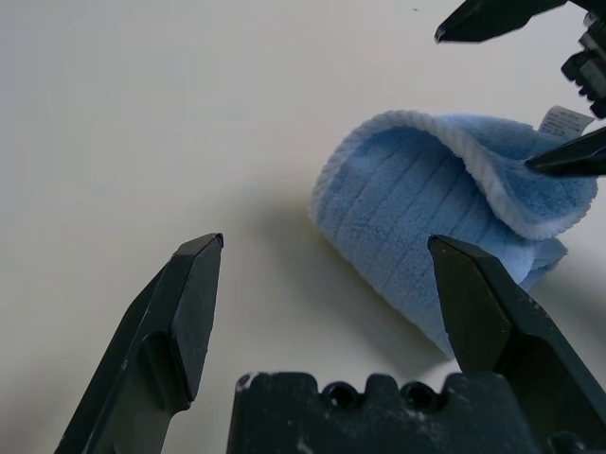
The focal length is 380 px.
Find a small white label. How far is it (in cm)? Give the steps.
Position in the image: (565, 119)
Edges: (561, 137), (571, 111)
Apparent size = √((571 − 561)² + (137 − 111)²) = 28 px
Actual size ≈ 1.4 cm
Distance from the camera = focal length × actual size ÷ apparent size = 380 × 1.4 ÷ 28 = 19.0 cm
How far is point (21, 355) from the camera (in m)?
0.175
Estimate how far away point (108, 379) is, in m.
0.067
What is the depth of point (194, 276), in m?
0.097
